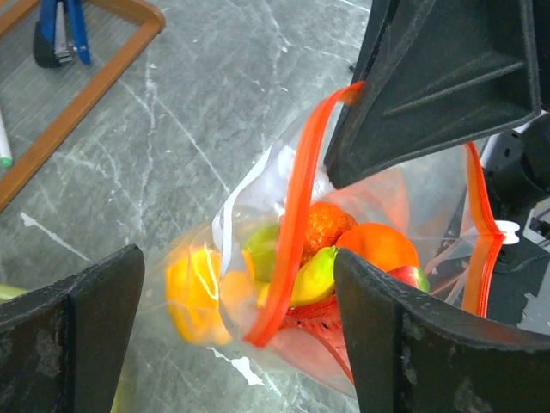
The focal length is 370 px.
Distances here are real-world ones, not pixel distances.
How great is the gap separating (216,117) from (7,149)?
0.25 m

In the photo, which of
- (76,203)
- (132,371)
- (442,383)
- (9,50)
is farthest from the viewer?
(9,50)

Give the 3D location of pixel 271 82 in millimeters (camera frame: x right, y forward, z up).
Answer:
(-6, 531, 177)

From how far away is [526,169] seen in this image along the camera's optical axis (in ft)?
1.45

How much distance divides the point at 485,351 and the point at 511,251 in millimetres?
489

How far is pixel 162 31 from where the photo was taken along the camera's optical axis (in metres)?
0.54

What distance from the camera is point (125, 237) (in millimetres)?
411

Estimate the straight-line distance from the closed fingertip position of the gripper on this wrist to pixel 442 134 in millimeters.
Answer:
96

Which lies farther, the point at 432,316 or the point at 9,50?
the point at 9,50

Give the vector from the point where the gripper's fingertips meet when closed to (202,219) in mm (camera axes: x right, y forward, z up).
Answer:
(-71, 285, 3)

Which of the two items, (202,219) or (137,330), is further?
(202,219)

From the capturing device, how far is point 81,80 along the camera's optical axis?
0.47 metres

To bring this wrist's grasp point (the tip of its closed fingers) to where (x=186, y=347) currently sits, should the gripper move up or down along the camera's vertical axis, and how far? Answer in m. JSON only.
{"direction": "down", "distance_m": 0.127}

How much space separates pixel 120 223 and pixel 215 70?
0.26 metres

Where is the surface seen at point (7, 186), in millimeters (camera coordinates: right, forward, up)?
(-297, 390, 22)

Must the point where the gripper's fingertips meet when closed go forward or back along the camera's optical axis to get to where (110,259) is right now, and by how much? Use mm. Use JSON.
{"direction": "back", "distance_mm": 30}

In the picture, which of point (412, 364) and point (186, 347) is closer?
point (412, 364)

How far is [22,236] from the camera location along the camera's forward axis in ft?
1.29

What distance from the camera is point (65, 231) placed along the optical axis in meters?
0.40

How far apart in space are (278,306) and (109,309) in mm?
58

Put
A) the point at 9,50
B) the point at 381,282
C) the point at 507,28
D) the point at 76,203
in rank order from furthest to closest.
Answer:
the point at 9,50 → the point at 76,203 → the point at 507,28 → the point at 381,282

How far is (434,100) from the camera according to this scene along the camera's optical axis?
147 millimetres

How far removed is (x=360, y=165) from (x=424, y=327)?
0.311ft

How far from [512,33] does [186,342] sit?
0.36m

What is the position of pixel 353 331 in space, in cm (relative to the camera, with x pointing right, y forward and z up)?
(2.5, 12.0, -4.0)

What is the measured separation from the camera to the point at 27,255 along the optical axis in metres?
0.39

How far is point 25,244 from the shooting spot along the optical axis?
39.0cm
